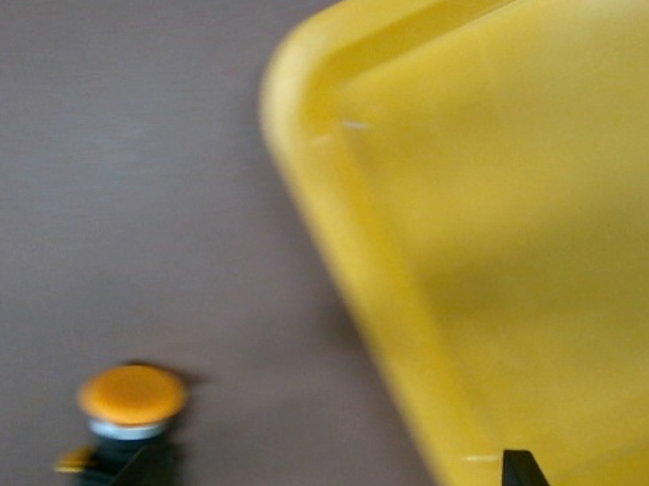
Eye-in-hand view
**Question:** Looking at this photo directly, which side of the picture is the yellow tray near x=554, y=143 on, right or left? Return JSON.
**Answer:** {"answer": "right"}

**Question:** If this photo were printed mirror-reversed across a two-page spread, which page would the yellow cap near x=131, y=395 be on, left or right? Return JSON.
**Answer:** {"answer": "right"}

